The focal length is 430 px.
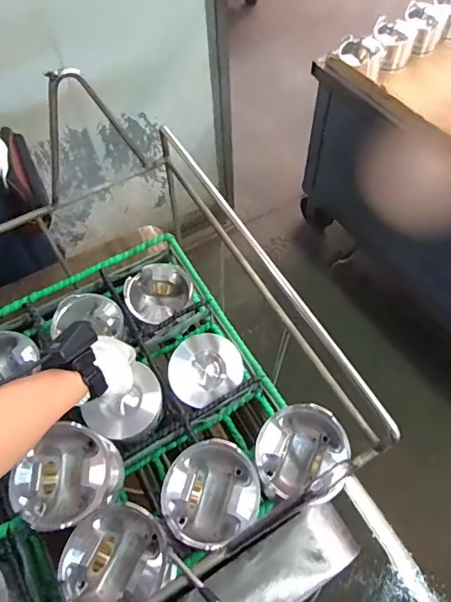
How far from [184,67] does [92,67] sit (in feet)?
0.855

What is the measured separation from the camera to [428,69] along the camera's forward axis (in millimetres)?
1204

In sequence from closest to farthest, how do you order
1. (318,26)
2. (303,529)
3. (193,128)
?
(303,529) → (193,128) → (318,26)

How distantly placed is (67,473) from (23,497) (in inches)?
2.42

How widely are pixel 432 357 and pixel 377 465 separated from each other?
1.266 feet

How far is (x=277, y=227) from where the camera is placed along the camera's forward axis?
68.18 inches

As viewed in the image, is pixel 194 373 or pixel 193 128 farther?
pixel 193 128

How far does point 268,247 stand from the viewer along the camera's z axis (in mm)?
1749

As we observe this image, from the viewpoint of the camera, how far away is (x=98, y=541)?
0.481 m

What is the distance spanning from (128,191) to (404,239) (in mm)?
918

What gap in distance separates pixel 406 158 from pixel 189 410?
98.7 centimetres

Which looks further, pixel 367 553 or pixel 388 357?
pixel 388 357

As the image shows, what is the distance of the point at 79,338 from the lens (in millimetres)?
528

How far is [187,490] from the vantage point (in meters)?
0.506

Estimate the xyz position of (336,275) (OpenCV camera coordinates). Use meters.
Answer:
(0.421, -0.098, 1.600)

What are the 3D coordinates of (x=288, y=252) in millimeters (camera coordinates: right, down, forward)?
(255, -194, 1714)

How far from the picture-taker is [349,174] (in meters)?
1.379

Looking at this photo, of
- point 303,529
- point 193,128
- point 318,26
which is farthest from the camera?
point 318,26

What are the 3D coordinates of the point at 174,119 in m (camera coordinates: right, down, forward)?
(-0.152, -0.546, 1.286)

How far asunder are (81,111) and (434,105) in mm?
932

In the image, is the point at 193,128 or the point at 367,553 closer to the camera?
the point at 367,553

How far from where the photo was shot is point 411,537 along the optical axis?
49.65 inches

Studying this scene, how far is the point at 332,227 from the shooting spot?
5.376 feet
